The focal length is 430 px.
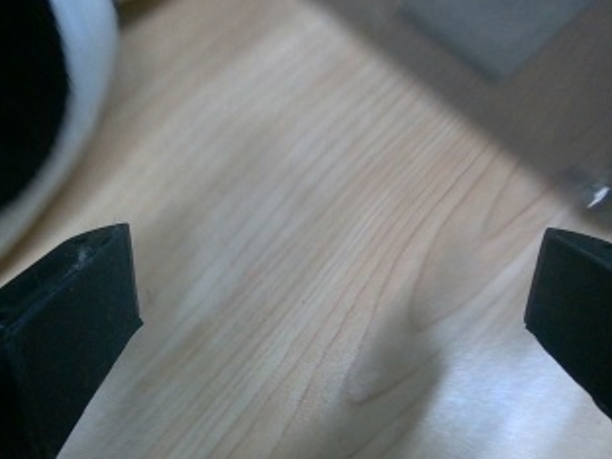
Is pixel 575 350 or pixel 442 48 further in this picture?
pixel 442 48

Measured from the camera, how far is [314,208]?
13.6 cm

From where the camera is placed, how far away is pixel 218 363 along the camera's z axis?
115 millimetres

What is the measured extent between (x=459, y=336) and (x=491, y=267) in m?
0.025

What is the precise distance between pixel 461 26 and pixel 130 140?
136 mm

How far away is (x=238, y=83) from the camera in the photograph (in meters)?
0.152

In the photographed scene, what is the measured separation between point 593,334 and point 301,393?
0.070m

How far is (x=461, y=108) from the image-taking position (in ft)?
0.511

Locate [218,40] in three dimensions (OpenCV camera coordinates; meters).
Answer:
(-0.033, -0.072, 0.160)

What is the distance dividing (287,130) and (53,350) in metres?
0.104

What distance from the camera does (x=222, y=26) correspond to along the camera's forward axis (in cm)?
16.3

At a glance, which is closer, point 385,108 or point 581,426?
point 581,426

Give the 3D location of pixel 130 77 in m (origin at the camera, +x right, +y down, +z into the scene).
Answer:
(-0.063, -0.054, 0.150)

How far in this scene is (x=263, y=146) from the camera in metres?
0.143

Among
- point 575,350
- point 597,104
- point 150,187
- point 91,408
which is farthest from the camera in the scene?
point 597,104

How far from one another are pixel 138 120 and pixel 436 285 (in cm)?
11.1

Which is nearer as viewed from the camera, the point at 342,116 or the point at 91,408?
the point at 91,408

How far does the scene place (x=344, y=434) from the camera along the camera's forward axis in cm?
11.1

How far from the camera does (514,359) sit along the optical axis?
123mm

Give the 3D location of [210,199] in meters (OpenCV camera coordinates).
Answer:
(-0.030, -0.010, 0.134)

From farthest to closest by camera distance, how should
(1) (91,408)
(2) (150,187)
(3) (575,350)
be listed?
(2) (150,187)
(1) (91,408)
(3) (575,350)

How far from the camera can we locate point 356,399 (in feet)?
0.377

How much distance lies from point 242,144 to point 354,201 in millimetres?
42
